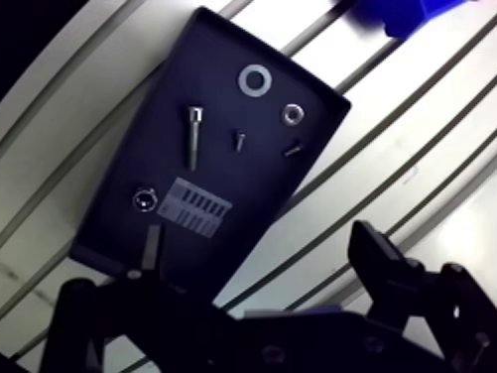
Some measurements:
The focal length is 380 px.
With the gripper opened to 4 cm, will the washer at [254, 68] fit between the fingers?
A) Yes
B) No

A

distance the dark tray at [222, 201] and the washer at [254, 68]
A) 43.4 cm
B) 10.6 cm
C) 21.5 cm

B

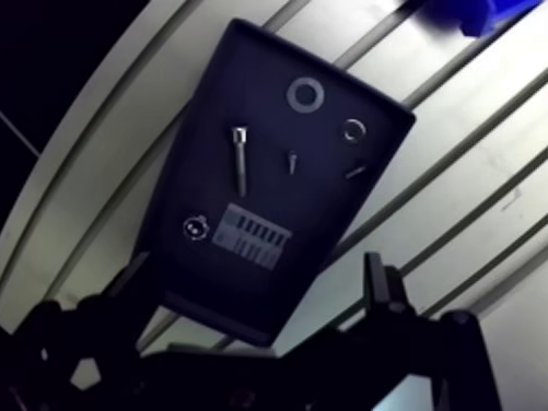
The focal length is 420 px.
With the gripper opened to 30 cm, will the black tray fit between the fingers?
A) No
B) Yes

B

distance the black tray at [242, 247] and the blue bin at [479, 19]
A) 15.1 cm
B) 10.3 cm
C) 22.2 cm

C

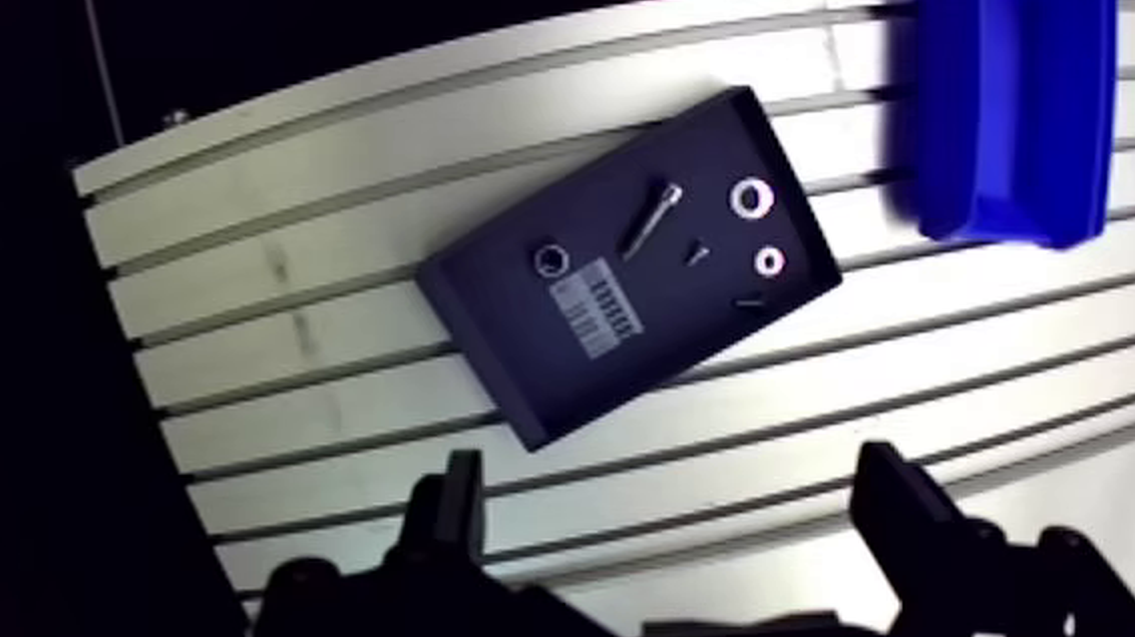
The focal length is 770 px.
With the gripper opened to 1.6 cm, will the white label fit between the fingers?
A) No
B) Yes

A

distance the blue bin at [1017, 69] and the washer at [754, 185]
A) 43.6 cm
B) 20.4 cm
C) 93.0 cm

B

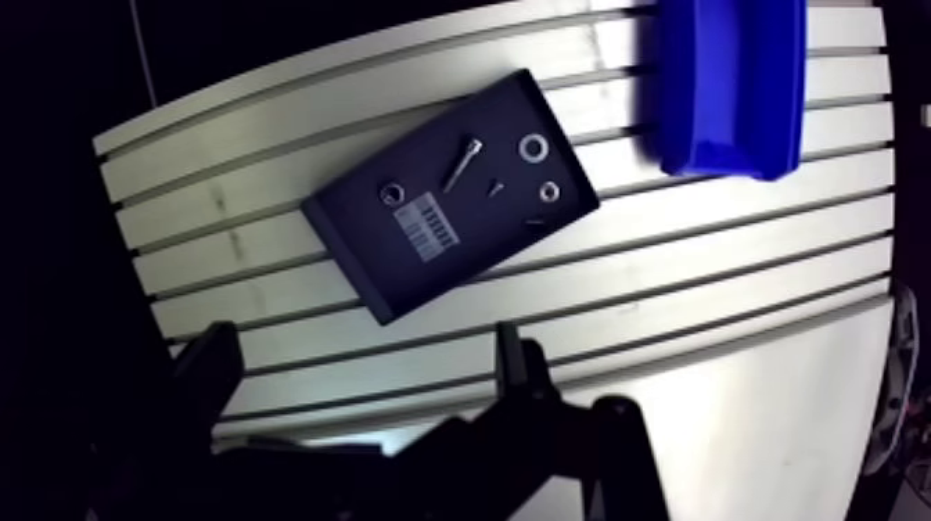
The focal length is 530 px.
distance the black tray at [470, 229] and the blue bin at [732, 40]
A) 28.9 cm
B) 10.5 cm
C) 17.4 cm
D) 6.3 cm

A

